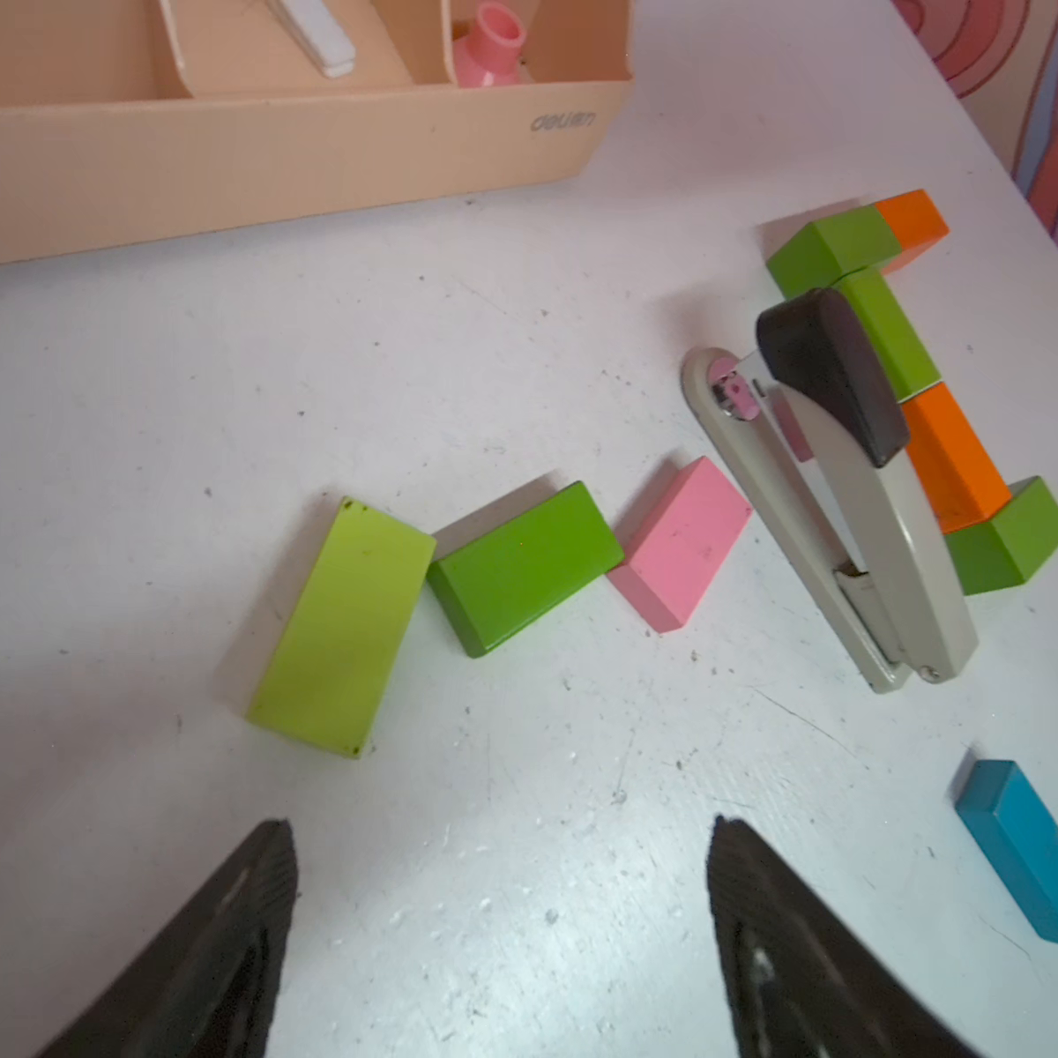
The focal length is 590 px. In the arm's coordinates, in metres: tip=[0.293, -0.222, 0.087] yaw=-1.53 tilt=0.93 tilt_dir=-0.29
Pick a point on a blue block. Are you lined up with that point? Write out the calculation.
Blue block: pixel (1026, 851)
Where the gripper would land if lowered straight down: (392, 826)
Error right in the picture: about 0.242 m
Error up in the picture: about -0.016 m
Picture right, in the arm's axes = (cos(yaw), sin(yaw)) = (cos(-1.53), sin(-1.53)) = (0.041, -0.999)
Picture up, in the arm's axes = (-sin(yaw), cos(yaw)) = (0.999, 0.041)
Move = error right * picture right + error up * picture up = 0.242 * (0.041, -0.999) + (-0.016) * (0.999, 0.041) = (-0.006, -0.242) m
Goal = tip + move = (0.293, -0.222) + (-0.006, -0.242) = (0.287, -0.464) m
Distance to move = sqrt((-0.006)^2 + (-0.242)^2) = 0.242 m
Lined up (within 0.02 m)? 0.242 >= 0.02, so no
